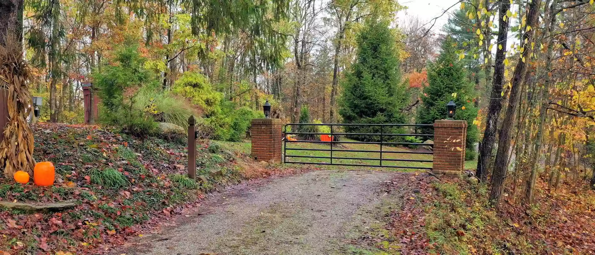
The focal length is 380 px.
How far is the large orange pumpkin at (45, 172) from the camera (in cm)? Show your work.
Edges: (44, 161), (44, 186)
Actual size: about 31.8 cm
Size in the image = 186 - 161 = 25 px
Depth = focal length * actual size / size in the image = 380 * 31.8 / 25 = 483.4 cm
